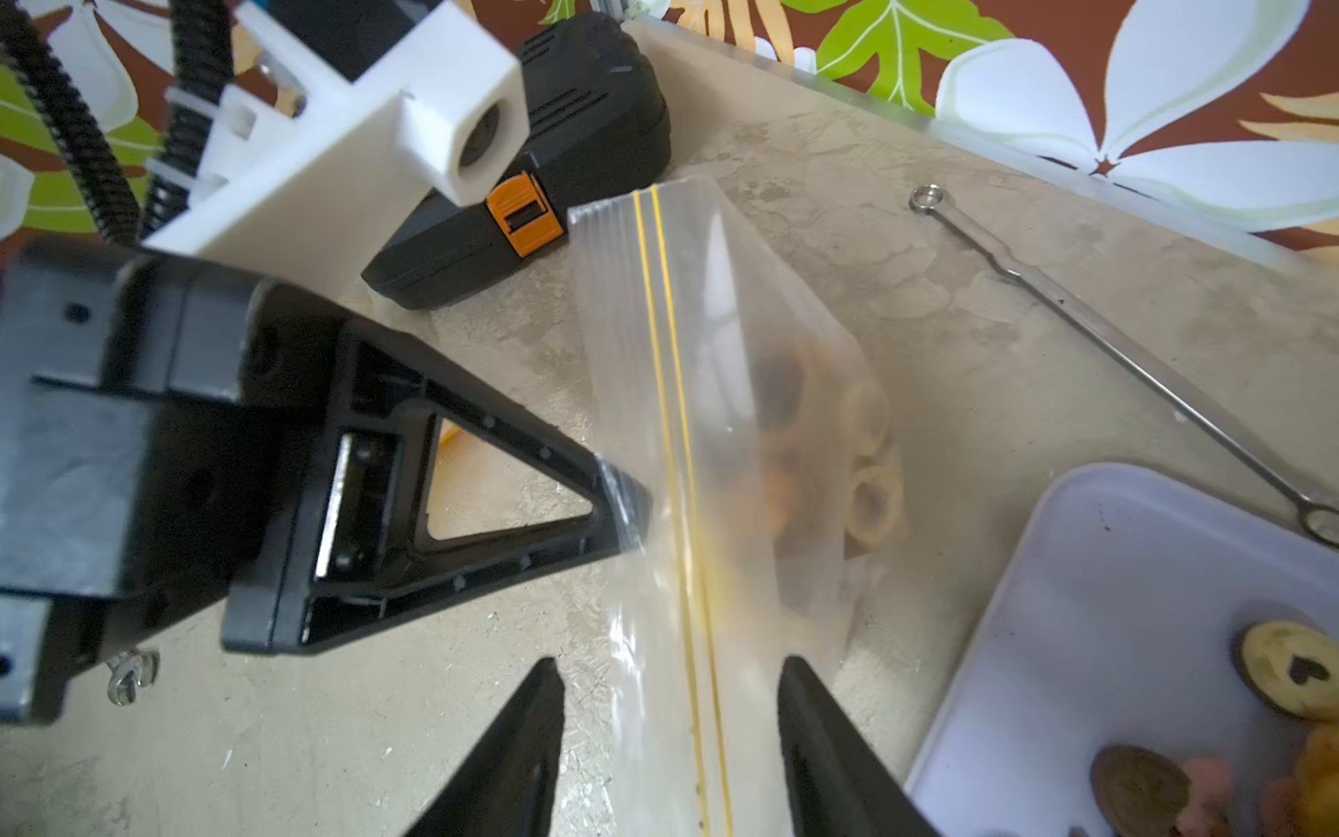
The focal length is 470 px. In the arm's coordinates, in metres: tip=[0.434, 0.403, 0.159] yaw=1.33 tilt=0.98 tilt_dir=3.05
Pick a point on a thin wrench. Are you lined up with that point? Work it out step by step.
Thin wrench: at (1043, 289)
Spot straight below the gripper: (732, 688)
Gap right in the picture: about 0.179 m
Gap up in the picture: about 0.179 m
Picture right, in the arm's axes = (cos(yaw), sin(yaw)) = (cos(1.33), sin(1.33)) = (0.238, 0.971)
Picture up, in the arm's axes = (-sin(yaw), cos(yaw)) = (-0.971, 0.238)
Move = gap right * picture right + gap up * picture up = 0.179 * (0.238, 0.971) + 0.179 * (-0.971, 0.238) = (-0.131, 0.216) m
New position = tip + move = (0.434, 0.403) + (-0.131, 0.216) = (0.303, 0.619) m
Distance to move = sqrt((-0.131)^2 + 0.216^2) = 0.253 m
Lined up (within 0.02 m)? 0.253 >= 0.02, so no
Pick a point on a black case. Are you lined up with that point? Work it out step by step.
Black case: at (597, 146)
Spot straight below the gripper: (732, 688)
Gap right in the picture: about -0.068 m
Gap up in the picture: about 0.297 m
Picture right, in the arm's axes = (cos(yaw), sin(yaw)) = (cos(1.33), sin(1.33)) = (0.238, 0.971)
Picture up, in the arm's axes = (-sin(yaw), cos(yaw)) = (-0.971, 0.238)
Move = gap right * picture right + gap up * picture up = -0.068 * (0.238, 0.971) + 0.297 * (-0.971, 0.238) = (-0.305, 0.005) m
New position = tip + move = (0.434, 0.403) + (-0.305, 0.005) = (0.129, 0.408) m
Distance to move = sqrt((-0.305)^2 + 0.005^2) = 0.305 m
Lined up (within 0.02 m)? 0.305 >= 0.02, so no
